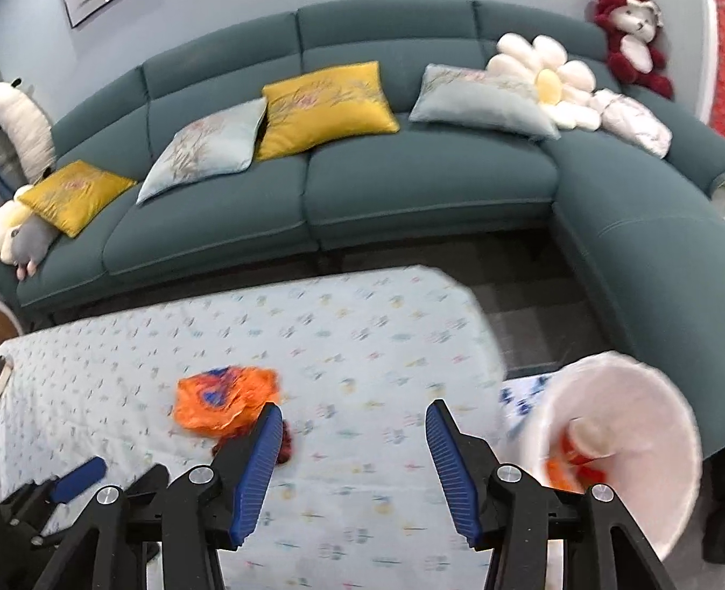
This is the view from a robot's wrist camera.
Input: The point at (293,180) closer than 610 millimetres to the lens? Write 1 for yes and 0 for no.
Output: 0
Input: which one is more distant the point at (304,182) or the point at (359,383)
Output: The point at (304,182)
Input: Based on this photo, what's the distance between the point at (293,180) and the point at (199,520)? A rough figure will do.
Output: 889 millimetres
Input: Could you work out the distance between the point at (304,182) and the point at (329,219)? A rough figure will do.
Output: 128 millimetres
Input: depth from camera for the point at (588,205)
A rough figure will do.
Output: 667 millimetres
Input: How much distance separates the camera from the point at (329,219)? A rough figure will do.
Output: 838 millimetres
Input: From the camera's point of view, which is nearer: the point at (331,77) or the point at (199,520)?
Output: The point at (199,520)
